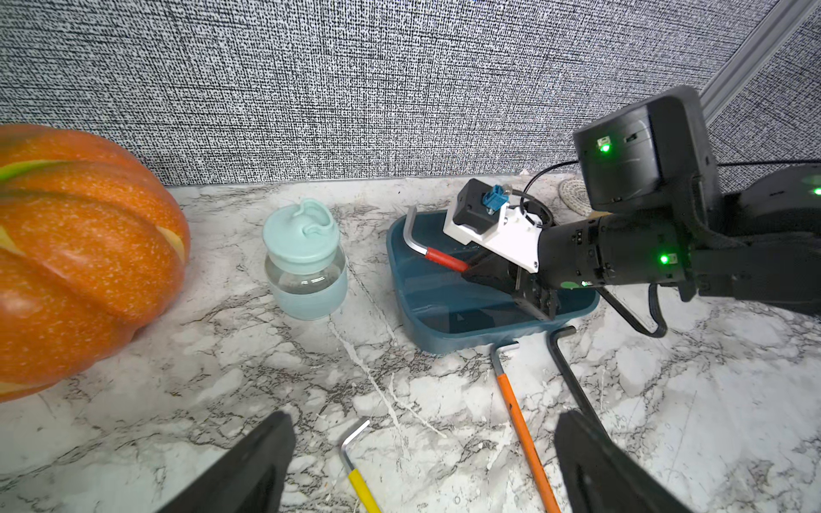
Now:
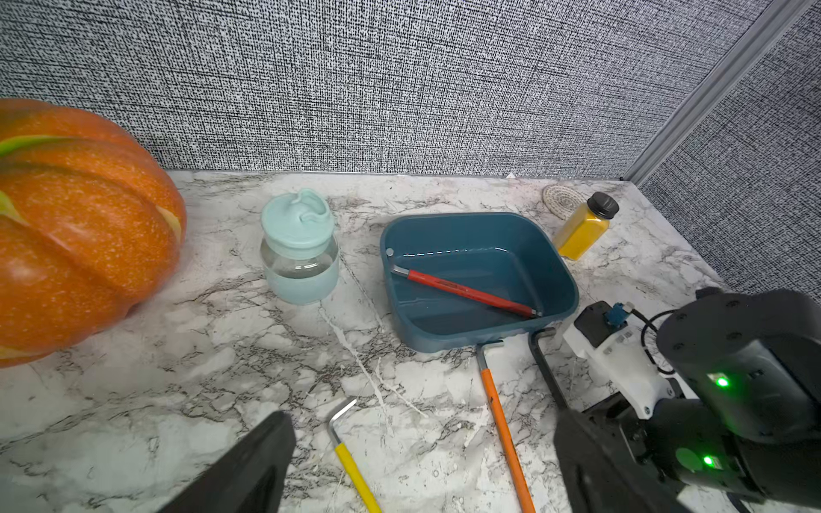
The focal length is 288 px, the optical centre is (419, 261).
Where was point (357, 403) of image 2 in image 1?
[370, 424]
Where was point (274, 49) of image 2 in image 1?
[273, 57]
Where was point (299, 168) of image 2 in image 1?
[305, 177]
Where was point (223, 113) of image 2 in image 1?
[226, 125]
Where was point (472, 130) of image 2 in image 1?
[482, 126]
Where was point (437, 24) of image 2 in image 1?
[440, 17]
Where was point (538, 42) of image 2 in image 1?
[549, 28]
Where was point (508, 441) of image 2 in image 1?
[535, 459]
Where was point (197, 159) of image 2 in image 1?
[203, 174]
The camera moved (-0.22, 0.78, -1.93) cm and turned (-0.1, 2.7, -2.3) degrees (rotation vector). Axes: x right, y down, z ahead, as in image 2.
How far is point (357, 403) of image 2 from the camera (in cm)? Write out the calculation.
Same point in image 1: (370, 424)
Lens distortion: small, but non-square pixels can throw off triangulation
Estimated depth: about 28.8 cm
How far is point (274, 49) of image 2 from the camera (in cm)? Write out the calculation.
Same point in image 1: (273, 57)
Lens distortion: small, but non-square pixels can throw off triangulation
Estimated depth: about 37.2 cm
